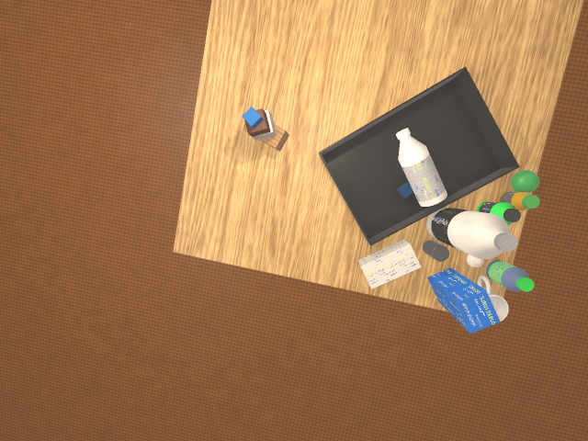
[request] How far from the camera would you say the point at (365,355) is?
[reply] about 184.5 centimetres
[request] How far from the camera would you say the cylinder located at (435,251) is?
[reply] about 79.0 centimetres
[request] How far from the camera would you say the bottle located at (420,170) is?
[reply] about 76.6 centimetres
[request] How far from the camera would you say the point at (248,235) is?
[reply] about 92.1 centimetres
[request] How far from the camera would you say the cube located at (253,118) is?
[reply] about 69.1 centimetres
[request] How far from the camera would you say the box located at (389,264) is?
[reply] about 81.5 centimetres
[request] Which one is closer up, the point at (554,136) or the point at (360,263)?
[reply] the point at (360,263)
